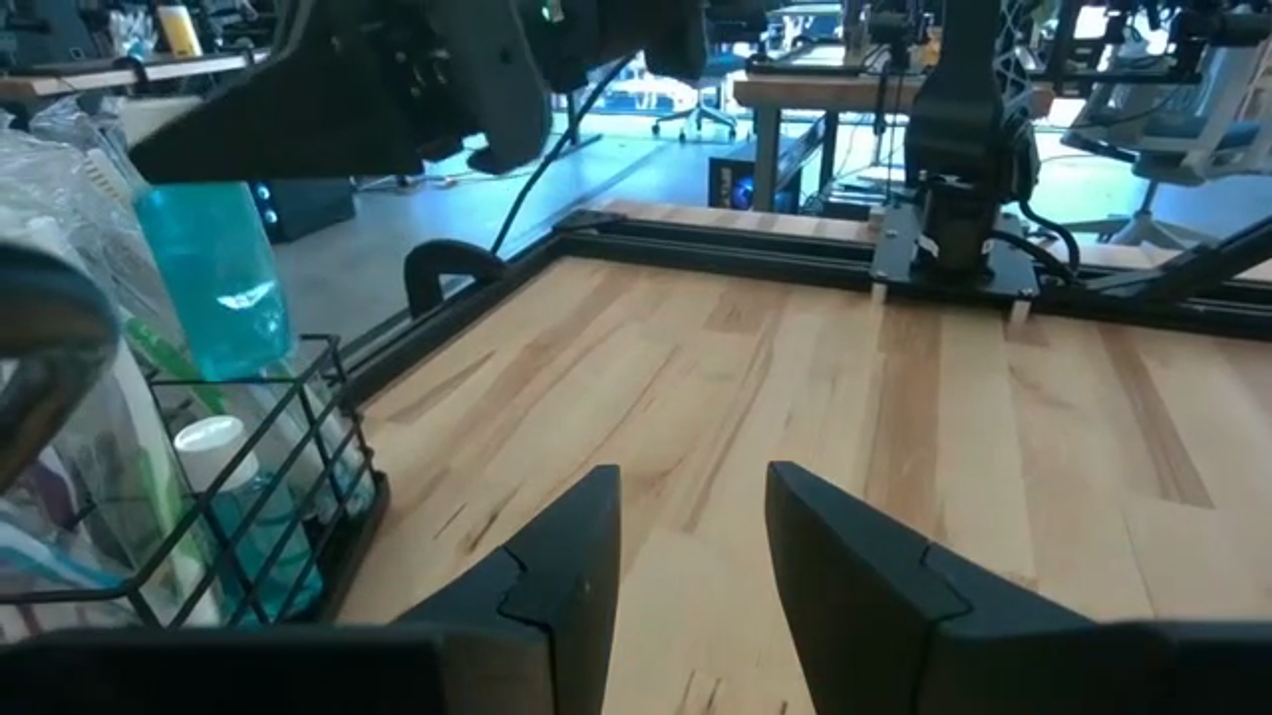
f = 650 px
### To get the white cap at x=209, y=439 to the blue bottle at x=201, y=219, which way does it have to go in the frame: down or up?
up

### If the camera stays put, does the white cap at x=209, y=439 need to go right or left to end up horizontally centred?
right

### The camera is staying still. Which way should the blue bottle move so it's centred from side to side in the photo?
right

